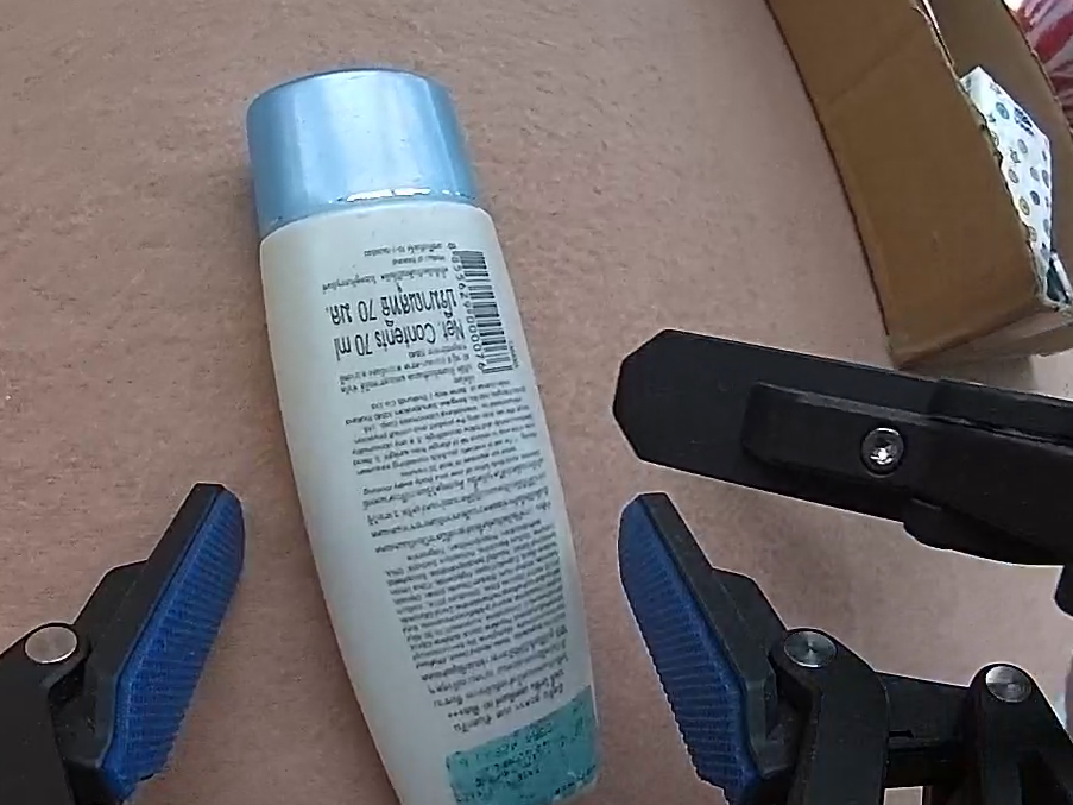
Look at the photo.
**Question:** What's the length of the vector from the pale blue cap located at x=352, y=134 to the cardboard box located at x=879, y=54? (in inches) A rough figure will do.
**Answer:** 8 inches

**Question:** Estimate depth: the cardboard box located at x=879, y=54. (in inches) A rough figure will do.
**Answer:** 8 inches

